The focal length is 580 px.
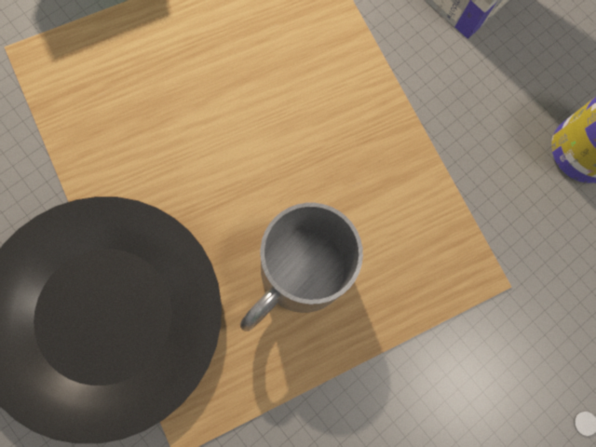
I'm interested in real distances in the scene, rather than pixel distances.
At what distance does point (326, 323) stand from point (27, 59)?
1.186ft

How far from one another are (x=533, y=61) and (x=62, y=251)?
469 millimetres

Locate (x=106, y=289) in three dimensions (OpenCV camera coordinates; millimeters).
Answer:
(-160, 55, 486)

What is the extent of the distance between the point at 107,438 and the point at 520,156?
1.411 ft

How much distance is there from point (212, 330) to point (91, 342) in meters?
0.101

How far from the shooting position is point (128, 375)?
471 millimetres

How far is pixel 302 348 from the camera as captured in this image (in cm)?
48.9

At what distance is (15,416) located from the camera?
1.461 ft

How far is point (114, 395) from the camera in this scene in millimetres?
464

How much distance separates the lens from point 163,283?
490 mm

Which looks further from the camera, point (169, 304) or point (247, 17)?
point (247, 17)

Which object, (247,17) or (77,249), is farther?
(247,17)

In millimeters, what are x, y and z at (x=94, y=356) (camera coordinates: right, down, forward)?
(-165, 108, 473)

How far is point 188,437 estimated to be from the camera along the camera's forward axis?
18.40 inches

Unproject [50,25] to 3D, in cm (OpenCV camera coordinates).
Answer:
(-23.1, -18.5, 54.4)

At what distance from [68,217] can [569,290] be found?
0.438 m

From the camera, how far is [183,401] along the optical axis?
45.5 cm

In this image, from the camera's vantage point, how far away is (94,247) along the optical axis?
49.2 cm

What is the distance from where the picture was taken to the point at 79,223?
0.488m

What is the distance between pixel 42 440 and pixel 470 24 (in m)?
0.520

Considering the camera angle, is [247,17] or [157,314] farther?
[247,17]
